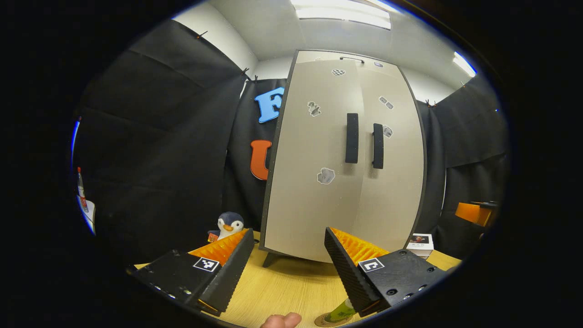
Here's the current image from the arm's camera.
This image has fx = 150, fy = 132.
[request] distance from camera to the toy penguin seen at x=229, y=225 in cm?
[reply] 53.6
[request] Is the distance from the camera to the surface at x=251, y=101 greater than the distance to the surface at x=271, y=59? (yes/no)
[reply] no
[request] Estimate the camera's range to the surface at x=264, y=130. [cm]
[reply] 102.4
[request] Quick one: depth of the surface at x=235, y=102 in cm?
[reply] 106.9
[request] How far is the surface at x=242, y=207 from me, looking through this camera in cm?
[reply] 102.9
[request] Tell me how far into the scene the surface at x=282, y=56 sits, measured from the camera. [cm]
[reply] 178.9
